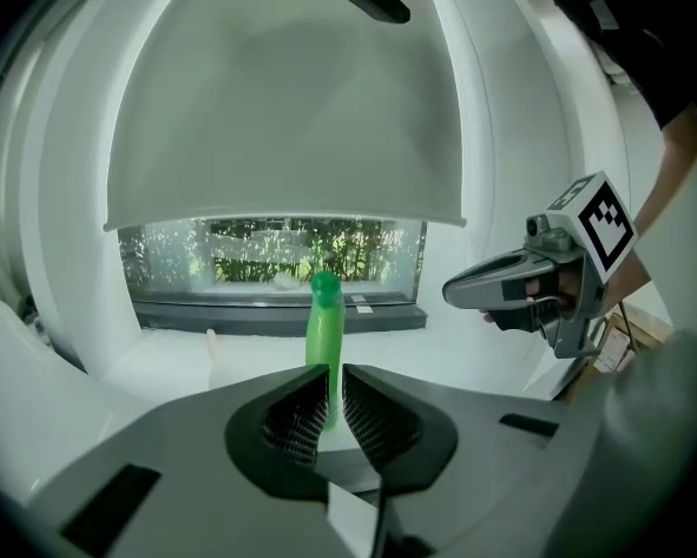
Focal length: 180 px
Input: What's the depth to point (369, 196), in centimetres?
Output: 28.7
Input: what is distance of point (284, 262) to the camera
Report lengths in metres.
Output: 0.638
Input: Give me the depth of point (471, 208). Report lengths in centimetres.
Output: 33.6
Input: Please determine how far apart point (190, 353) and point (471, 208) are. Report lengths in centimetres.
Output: 74.2
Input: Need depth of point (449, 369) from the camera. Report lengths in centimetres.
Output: 36.8
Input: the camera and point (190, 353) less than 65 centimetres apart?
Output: yes
